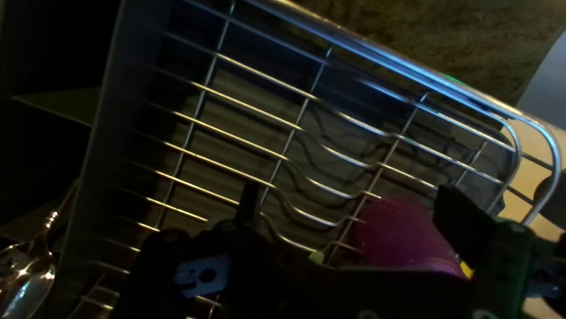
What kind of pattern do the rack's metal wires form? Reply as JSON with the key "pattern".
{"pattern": "grid"}
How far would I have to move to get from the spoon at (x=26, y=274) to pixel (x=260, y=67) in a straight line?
About 223 mm
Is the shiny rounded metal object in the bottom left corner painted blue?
No, it's silver.
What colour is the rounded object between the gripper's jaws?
Pink or magenta.
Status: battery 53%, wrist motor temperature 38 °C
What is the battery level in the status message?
53%
